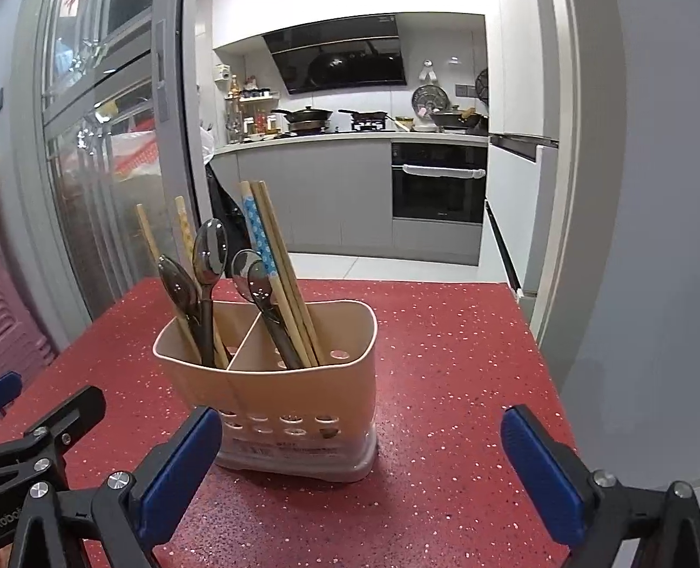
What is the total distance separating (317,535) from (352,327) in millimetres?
163

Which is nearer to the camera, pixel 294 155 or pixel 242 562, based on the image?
pixel 242 562

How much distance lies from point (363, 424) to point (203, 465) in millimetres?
146

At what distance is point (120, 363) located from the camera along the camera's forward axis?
38.5 cm

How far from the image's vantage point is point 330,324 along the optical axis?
0.815 ft

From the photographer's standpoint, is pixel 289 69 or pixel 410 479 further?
pixel 289 69

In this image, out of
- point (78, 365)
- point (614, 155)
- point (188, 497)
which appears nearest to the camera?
point (188, 497)

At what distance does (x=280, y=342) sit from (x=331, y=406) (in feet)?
0.214

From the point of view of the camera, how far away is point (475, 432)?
0.874 ft

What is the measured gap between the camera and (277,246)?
244mm

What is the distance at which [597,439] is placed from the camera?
447 mm

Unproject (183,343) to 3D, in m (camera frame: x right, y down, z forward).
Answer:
(-0.130, 0.044, 0.231)

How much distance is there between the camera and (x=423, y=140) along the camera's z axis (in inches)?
65.89

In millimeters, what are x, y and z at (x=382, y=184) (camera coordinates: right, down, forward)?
(182, -580, 1852)

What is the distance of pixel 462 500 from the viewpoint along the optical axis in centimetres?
20.6

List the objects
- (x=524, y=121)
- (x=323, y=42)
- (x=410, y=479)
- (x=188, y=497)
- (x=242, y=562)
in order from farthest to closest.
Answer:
1. (x=323, y=42)
2. (x=524, y=121)
3. (x=410, y=479)
4. (x=242, y=562)
5. (x=188, y=497)

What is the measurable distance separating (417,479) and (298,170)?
6.480ft

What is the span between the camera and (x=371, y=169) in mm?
1829

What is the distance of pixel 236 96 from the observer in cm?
209.2

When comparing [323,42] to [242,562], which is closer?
[242,562]

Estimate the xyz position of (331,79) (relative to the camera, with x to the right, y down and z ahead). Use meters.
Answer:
(-0.141, -1.469, 2.041)

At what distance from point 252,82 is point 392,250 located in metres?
1.743

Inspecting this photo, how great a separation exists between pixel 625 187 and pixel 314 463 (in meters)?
0.451
